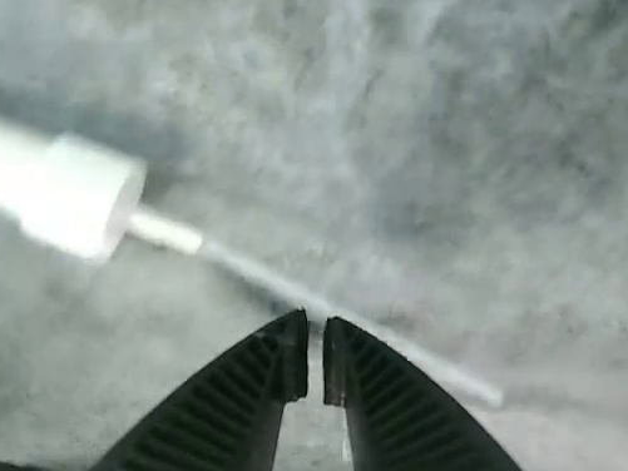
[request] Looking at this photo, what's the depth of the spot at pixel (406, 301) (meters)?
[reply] Estimated at 0.155 m.
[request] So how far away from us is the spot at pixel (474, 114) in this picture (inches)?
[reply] It's roughly 4.4 in from the lens.
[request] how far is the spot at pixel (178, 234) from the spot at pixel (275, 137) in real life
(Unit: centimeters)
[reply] About 4.0 cm, straight-line.
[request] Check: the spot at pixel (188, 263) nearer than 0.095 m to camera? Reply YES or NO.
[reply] NO.
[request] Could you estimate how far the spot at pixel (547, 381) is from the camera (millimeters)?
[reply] Somewhere near 171 mm.
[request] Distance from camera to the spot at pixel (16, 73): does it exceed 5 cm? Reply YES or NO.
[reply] YES.
